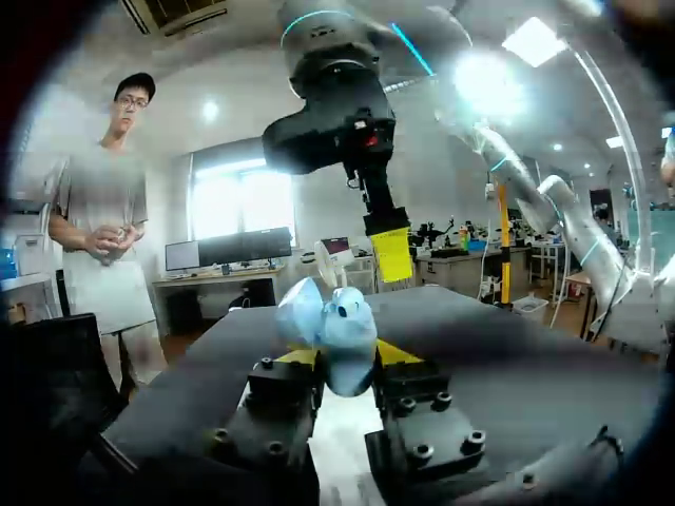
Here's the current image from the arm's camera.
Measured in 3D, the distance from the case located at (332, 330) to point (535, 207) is 0.66 meters.
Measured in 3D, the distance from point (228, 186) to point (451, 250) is 2.80 meters.
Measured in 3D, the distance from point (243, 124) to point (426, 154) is 2.50 meters.
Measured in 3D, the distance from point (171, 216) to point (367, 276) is 2.81 meters.
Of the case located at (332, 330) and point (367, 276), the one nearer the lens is the case located at (332, 330).
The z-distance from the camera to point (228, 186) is 2.61 meters.
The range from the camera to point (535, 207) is 0.44 meters.
